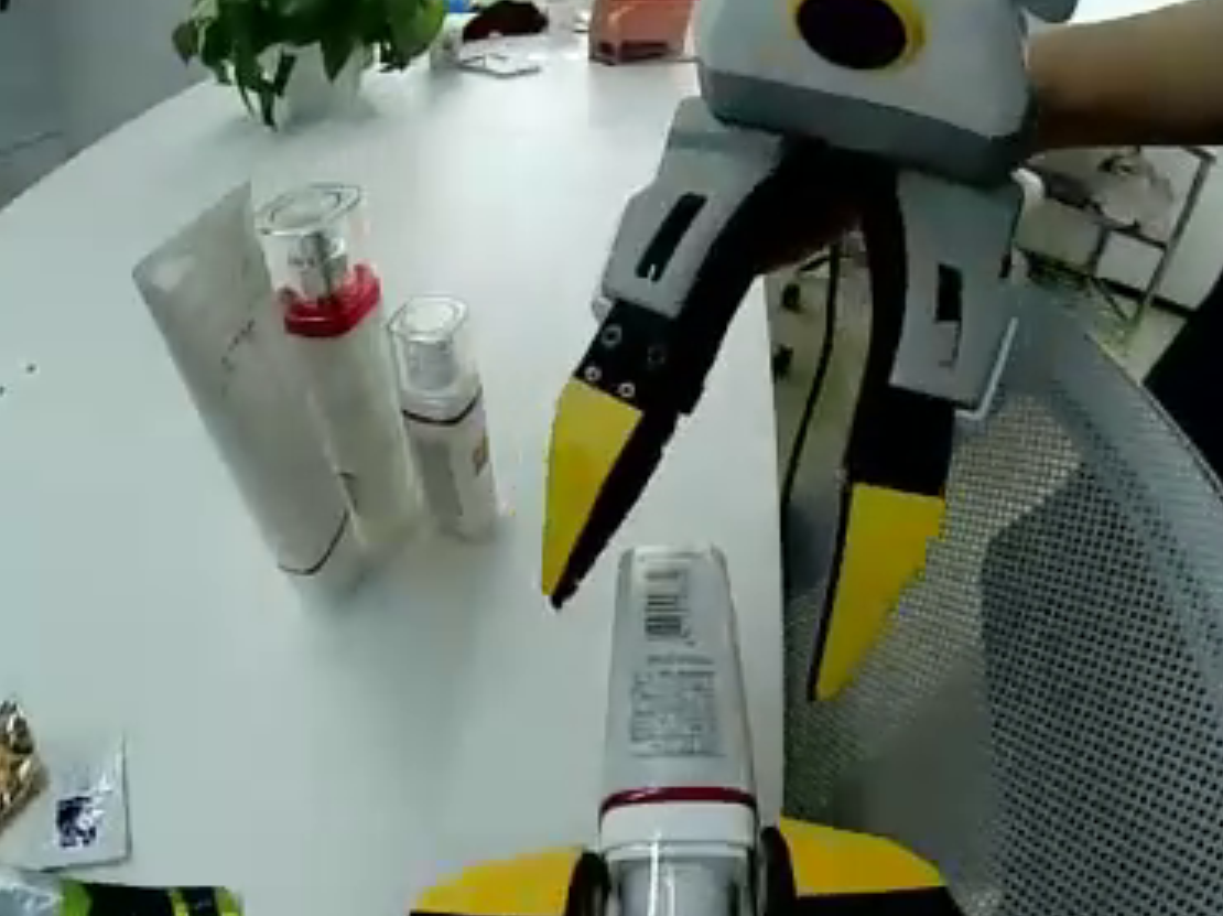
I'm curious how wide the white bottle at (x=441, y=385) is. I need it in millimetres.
34 millimetres.

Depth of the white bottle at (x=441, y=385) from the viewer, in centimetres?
26.1 centimetres.

